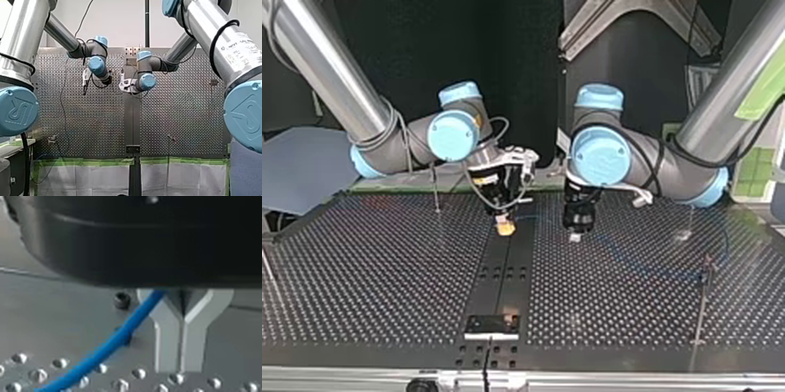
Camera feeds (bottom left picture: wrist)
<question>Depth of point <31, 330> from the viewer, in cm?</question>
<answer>29.6 centimetres</answer>
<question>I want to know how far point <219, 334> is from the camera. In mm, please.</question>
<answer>325 millimetres</answer>
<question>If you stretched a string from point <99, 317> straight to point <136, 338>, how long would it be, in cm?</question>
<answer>2.5 centimetres</answer>
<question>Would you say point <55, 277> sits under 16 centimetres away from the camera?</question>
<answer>No</answer>
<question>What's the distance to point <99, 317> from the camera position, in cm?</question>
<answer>31.6 centimetres</answer>
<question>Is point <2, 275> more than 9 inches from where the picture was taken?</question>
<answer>Yes</answer>
